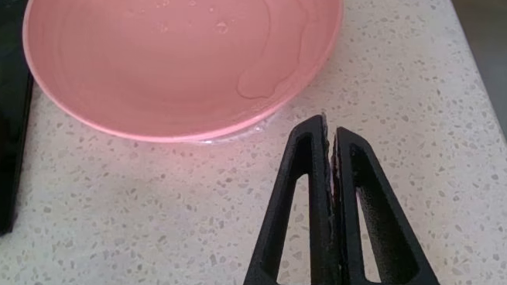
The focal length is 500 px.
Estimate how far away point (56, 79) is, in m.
0.313
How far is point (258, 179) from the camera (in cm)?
29.6
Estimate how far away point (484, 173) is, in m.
0.290
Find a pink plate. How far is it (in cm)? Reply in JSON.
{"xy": [183, 19], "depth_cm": 35.7}
